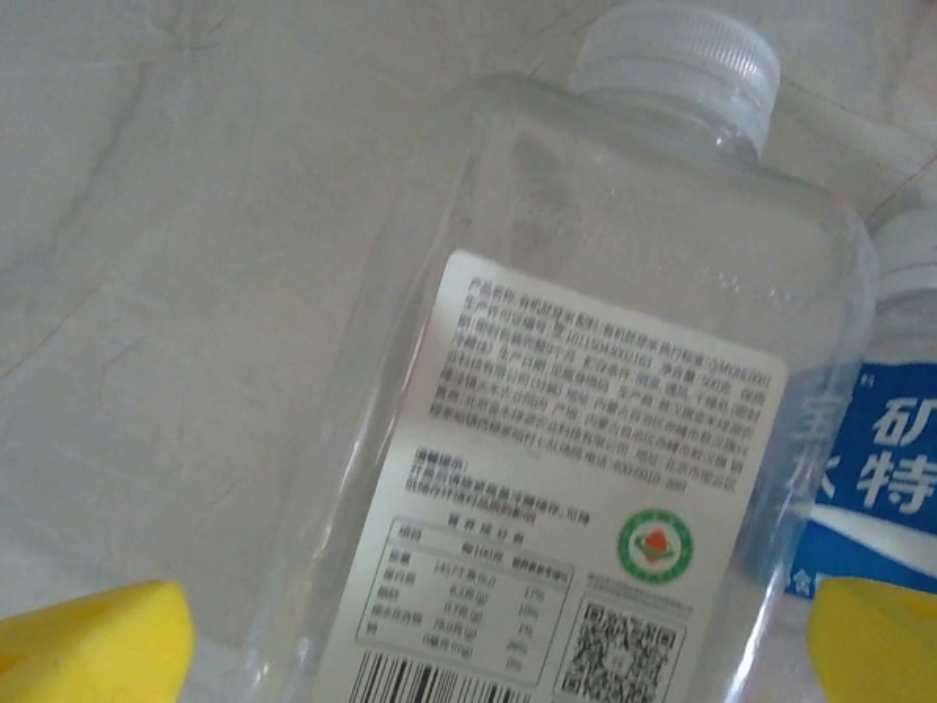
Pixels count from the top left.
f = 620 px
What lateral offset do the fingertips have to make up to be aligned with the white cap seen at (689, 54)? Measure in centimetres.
right: 3.3
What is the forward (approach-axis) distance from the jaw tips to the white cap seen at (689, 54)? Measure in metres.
0.053
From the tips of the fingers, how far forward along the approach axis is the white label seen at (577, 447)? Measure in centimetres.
1.9
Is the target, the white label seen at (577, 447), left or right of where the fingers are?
right
